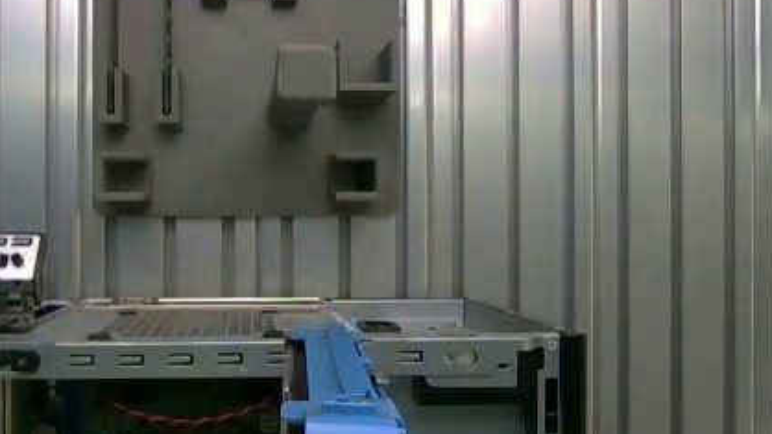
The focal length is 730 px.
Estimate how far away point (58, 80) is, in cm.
49.7
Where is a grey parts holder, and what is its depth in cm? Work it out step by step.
Location: (248, 60)
Edges: (93, 56), (399, 54)
Apparent span = √((399 − 93)² + (56 − 54)²) = 306 px
Real span ≈ 20.4 cm
Depth = focal length × real span ÷ apparent span = 730 × 20.4 ÷ 306 = 48.7 cm
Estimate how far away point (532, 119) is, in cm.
51.5
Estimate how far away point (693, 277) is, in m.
0.52
